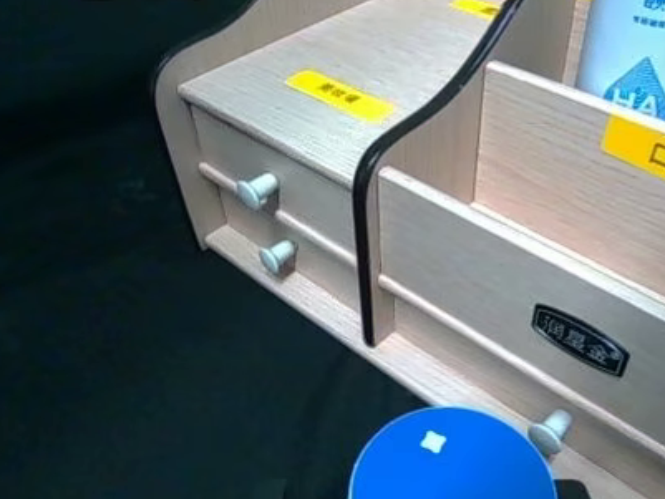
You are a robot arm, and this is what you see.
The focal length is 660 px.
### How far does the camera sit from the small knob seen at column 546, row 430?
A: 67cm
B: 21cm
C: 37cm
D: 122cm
B

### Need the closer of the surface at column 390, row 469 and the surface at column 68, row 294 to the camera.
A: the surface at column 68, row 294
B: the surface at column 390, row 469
B

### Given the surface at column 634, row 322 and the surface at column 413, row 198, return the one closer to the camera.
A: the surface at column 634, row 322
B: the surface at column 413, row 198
A

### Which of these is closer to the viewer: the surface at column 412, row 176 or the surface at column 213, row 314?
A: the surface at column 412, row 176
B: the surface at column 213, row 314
A

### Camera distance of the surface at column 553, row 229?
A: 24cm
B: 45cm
A

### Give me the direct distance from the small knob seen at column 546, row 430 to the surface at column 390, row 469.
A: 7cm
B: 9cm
A

